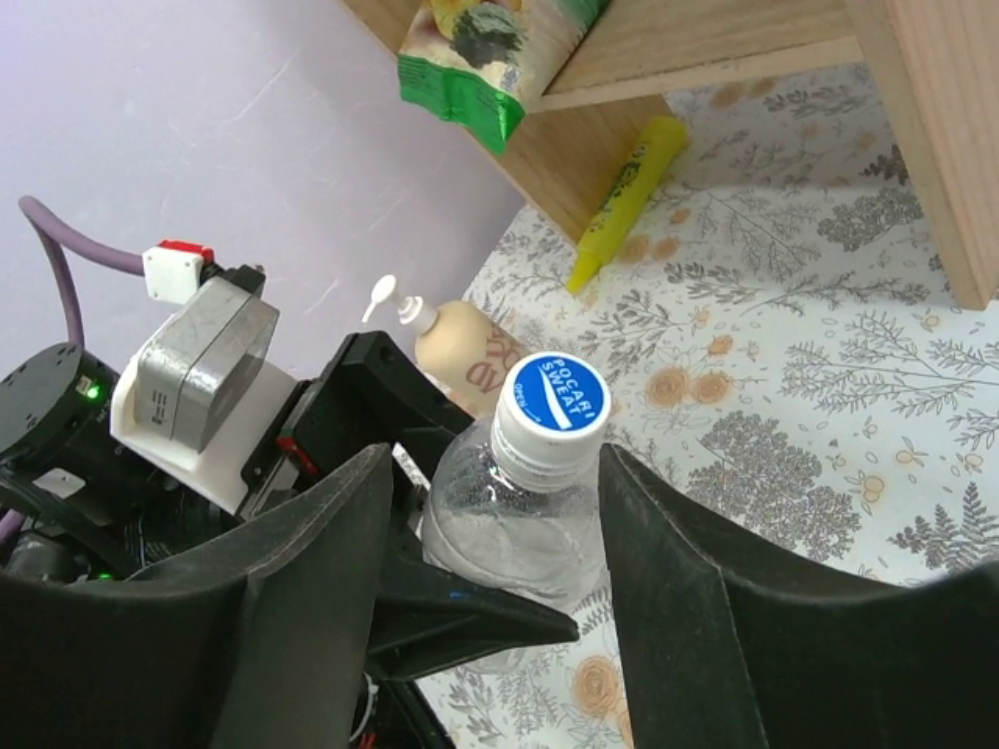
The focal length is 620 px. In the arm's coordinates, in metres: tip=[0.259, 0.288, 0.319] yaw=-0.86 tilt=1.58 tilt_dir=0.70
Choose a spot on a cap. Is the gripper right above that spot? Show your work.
Cap: pixel (553, 409)
Going straight down, the gripper lands at: (874, 699)
Error right in the image ≈ 0.011 m, after correcting for the viewing angle (in raw pixels, the point is left of the landing spot)
Error up in the image ≈ 0.016 m
Image right, in the arm's axes = (cos(yaw), sin(yaw)) = (cos(-0.86), sin(-0.86)) = (0.652, -0.758)
Image up, in the arm's axes = (-sin(yaw), cos(yaw)) = (0.758, 0.652)
Move = error right * image right + error up * image up = 0.011 * (0.652, -0.758) + 0.016 * (0.758, 0.652) = (0.019, 0.002) m
New position = tip + move = (0.259, 0.288) + (0.019, 0.002) = (0.278, 0.290) m
Length of the move = sqrt(0.019^2 + 0.002^2) = 0.019 m
Lined up (within 0.02 m)? 0.019 < 0.02, so yes
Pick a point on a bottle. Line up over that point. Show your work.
Bottle: pixel (511, 514)
Going straight down, the gripper lands at: (874, 699)
Error right in the image ≈ -0.027 m
Error up in the image ≈ 0.010 m
Image right, in the arm's axes = (cos(yaw), sin(yaw)) = (cos(-0.86), sin(-0.86)) = (0.652, -0.758)
Image up, in the arm's axes = (-sin(yaw), cos(yaw)) = (0.758, 0.652)
Move = error right * image right + error up * image up = -0.027 * (0.652, -0.758) + 0.010 * (0.758, 0.652) = (-0.010, 0.027) m
New position = tip + move = (0.259, 0.288) + (-0.010, 0.027) = (0.249, 0.315) m
Length of the move = sqrt((-0.010)^2 + 0.027^2) = 0.029 m
Lined up before the move (within 0.02 m)? 0.029 >= 0.02, so no
